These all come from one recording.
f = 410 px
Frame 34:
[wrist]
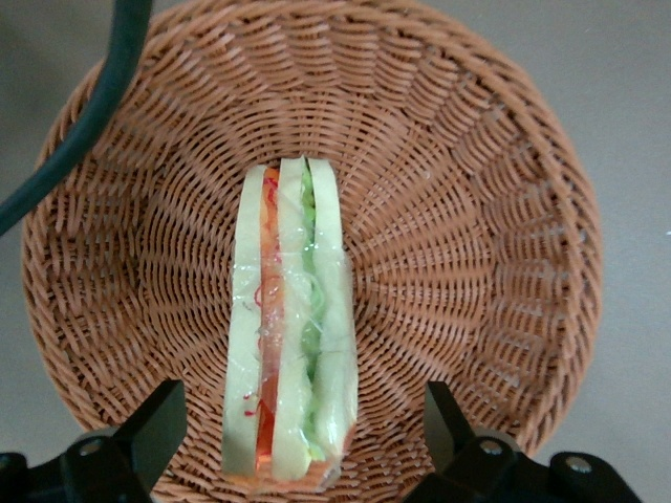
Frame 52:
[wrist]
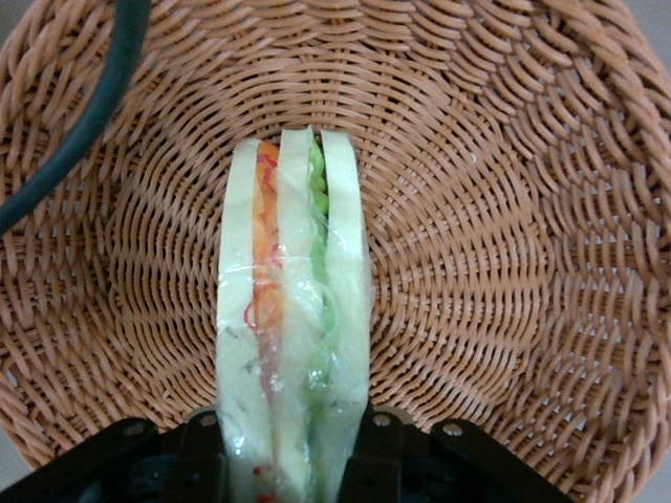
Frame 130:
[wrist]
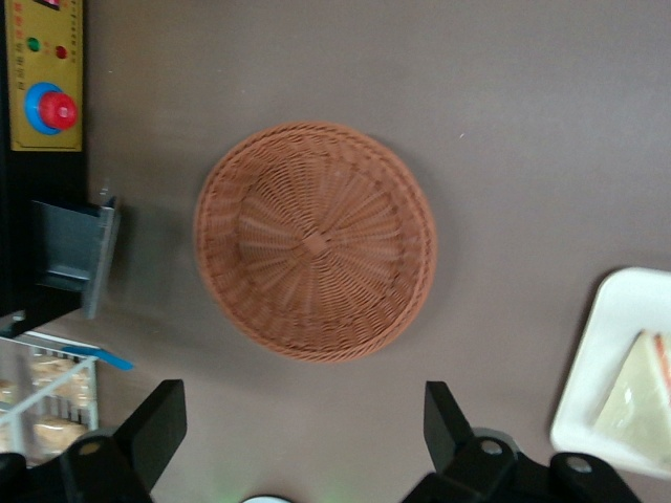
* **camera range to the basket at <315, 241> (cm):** 52
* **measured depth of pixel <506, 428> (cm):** 55
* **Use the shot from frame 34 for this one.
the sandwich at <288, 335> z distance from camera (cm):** 16
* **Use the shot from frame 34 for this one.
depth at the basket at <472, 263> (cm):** 24
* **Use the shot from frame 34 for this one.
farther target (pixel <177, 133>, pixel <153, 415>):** pixel <177, 133>
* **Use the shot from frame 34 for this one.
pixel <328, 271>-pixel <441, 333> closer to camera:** pixel <328, 271>
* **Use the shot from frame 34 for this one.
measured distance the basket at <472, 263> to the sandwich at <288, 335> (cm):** 13
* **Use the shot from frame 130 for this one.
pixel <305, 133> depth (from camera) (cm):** 44
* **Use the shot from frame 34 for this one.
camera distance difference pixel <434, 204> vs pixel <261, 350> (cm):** 7
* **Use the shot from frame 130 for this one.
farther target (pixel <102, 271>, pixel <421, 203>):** pixel <102, 271>
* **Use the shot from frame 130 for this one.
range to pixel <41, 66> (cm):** 45
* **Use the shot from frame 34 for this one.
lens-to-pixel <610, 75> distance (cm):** 22
